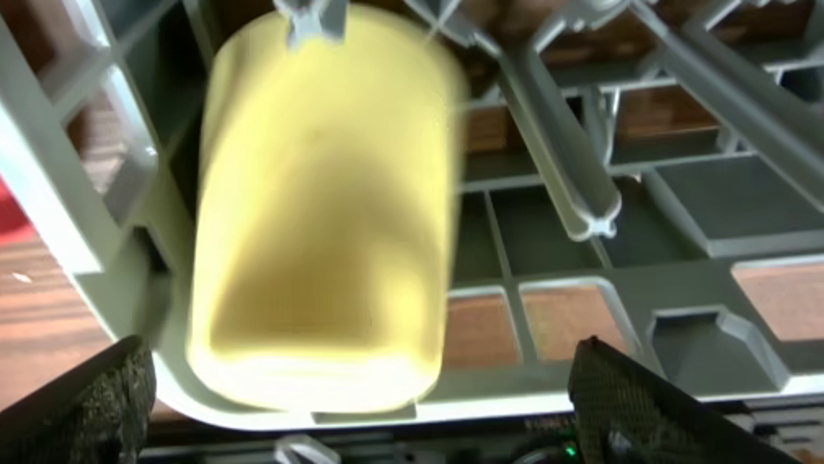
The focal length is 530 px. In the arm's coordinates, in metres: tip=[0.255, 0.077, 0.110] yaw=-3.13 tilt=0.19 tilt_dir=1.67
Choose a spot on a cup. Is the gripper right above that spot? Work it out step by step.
Cup: pixel (323, 203)
Spot straight below the gripper: (360, 300)
Error right in the image ≈ -0.008 m
Error up in the image ≈ 0.010 m
Image right, in the arm's axes = (cos(yaw), sin(yaw)) = (cos(-3.13), sin(-3.13)) = (-1.000, -0.012)
Image up, in the arm's axes = (-sin(yaw), cos(yaw)) = (0.012, -1.000)
Move = error right · image right + error up · image up = -0.008 · (-1.000, -0.012) + 0.010 · (0.012, -1.000) = (0.008, -0.010) m
Goal = tip + move = (0.255, 0.077) + (0.008, -0.010) = (0.263, 0.067) m
Distance to move = √(0.008² + (-0.010)²) = 0.013 m
Lined up (within 0.02 m)? 0.013 < 0.02, so yes
